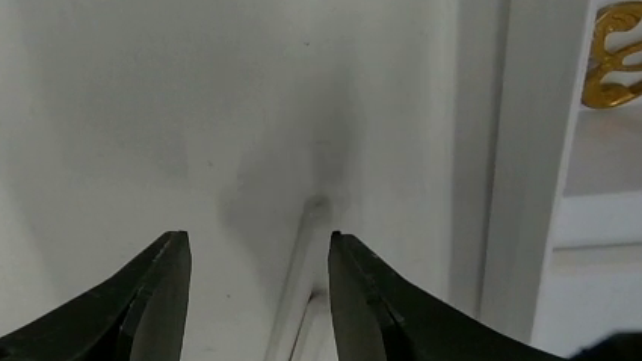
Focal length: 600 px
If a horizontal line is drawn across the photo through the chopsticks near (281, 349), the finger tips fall above it.
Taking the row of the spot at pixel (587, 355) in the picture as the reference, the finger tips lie above it.
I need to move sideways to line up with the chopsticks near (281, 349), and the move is 0.9 cm right.
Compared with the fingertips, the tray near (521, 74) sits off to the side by 5.7 cm right.
